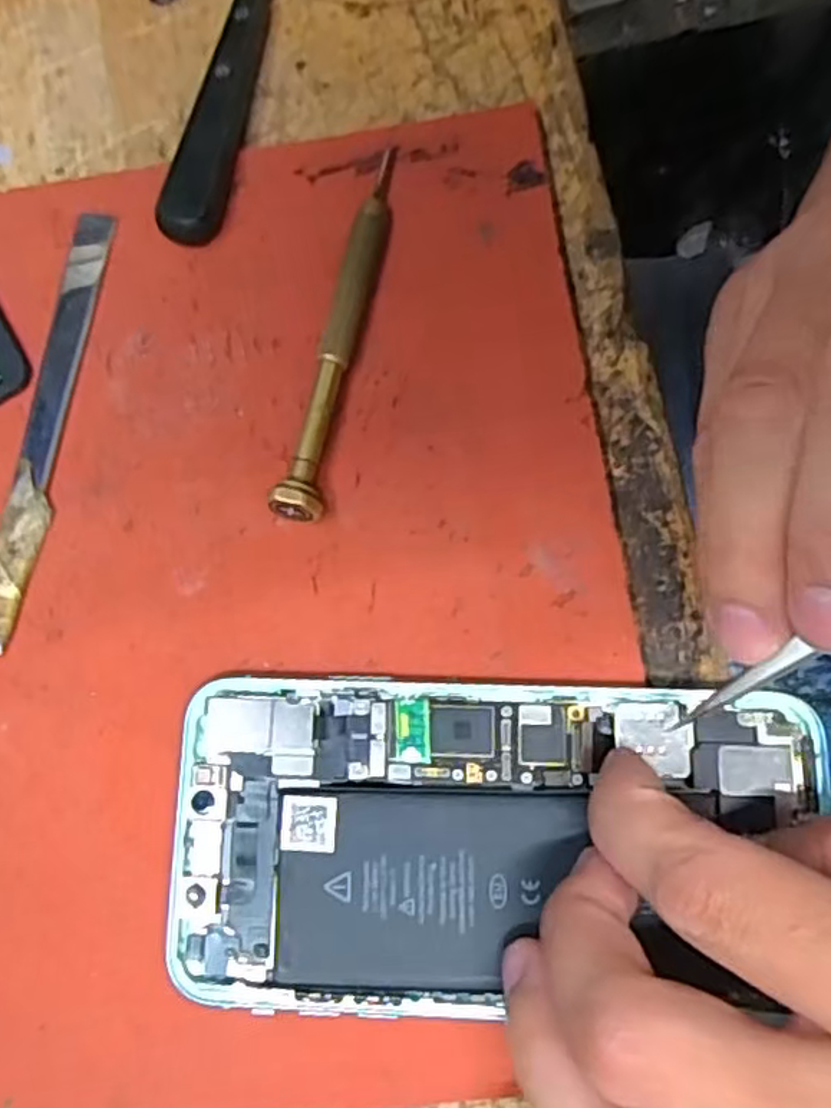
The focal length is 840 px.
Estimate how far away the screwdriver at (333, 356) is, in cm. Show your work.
Opposite edges: (398, 151), (289, 518)
Actual size parallel to the image plane ≈ 10.2 cm
Size in the image = √((398 − 289)² + (518 − 151)²) = 383 px
Depth = focal length × actual size ÷ size in the image = 840 × 10.2 ÷ 383 = 22.4 cm
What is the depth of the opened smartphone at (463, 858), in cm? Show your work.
Opposite edges: (180, 782), (827, 798)
Actual size parallel to the image plane ≈ 15.2 cm
Size in the image = √((827 − 180)² + (798 − 782)²) = 647 px
Depth = focal length × actual size ÷ size in the image = 840 × 15.2 ÷ 647 = 19.7 cm
